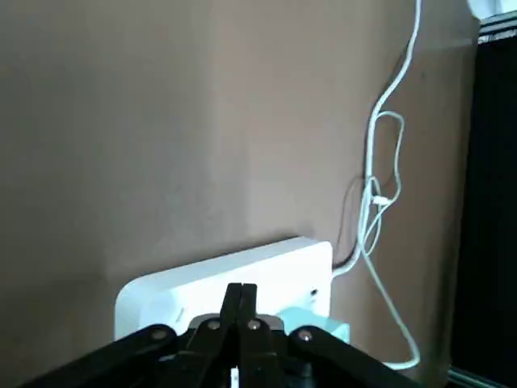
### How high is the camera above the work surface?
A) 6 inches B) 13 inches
A)

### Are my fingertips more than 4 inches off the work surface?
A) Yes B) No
B)

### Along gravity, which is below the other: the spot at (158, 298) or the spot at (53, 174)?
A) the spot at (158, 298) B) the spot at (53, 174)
B)

